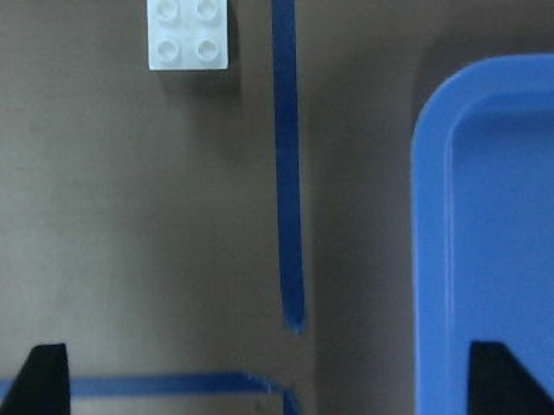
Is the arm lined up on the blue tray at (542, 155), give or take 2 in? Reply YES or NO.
NO
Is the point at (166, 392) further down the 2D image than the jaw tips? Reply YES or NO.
YES
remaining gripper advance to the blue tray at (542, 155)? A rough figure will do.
11 cm
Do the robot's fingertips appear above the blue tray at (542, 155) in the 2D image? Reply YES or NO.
NO
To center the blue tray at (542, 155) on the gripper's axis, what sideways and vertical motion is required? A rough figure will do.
12 cm to the right / 3 cm up
